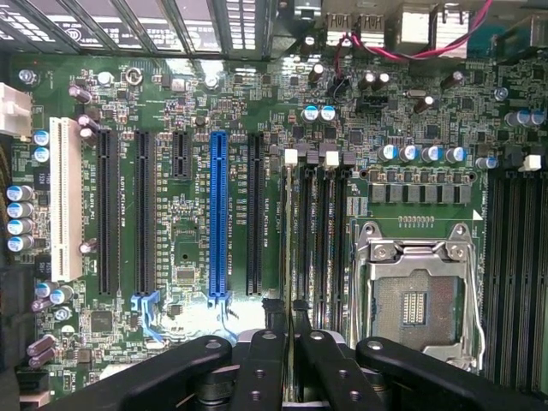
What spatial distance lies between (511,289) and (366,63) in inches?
6.37

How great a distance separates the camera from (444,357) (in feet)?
0.654

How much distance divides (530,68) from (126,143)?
242 mm

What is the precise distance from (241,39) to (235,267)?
0.397 ft

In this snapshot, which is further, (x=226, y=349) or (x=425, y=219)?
(x=425, y=219)

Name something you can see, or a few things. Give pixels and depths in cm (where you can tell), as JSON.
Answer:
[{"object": "ram", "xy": [290, 309]}, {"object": "open CPU socket", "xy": [414, 291], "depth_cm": 19.9}, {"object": "motherboard", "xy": [188, 248], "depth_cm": 19.3}]

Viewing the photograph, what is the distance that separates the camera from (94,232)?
0.189m

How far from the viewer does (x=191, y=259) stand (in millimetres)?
193

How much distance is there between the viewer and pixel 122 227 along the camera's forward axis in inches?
7.47

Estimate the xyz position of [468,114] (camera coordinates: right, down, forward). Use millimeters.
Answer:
(117, -57, 199)

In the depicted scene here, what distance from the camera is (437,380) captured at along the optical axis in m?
0.080

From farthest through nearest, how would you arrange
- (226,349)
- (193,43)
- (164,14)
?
(193,43) > (164,14) > (226,349)

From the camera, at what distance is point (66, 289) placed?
0.187 metres

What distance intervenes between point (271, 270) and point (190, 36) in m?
0.131

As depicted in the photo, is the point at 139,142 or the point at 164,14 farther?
the point at 139,142

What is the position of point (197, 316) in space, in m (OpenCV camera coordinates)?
(-0.044, 0.062, 0.195)

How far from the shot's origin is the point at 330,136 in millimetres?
194

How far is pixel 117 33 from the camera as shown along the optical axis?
0.163m
